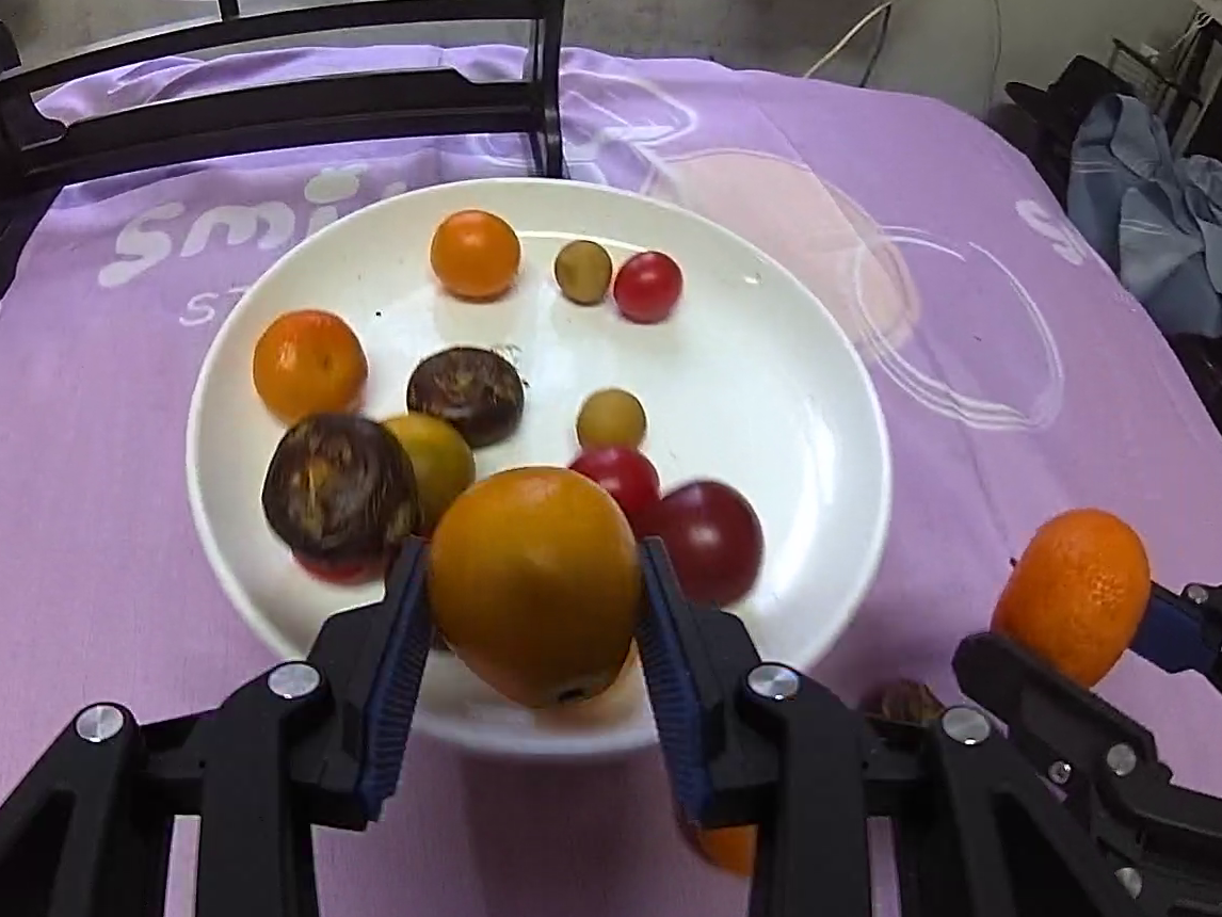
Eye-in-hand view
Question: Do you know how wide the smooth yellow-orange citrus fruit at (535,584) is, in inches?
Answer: 1.4 inches

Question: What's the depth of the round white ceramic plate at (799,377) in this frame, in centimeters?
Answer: 26.1 centimeters

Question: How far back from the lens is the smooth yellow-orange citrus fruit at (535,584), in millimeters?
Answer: 97 millimeters

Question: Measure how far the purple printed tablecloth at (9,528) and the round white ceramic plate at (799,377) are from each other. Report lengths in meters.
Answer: 0.338 meters

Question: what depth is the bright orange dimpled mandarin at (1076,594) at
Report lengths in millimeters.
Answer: 93 millimeters

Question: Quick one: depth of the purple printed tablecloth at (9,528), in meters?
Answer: 0.202 meters

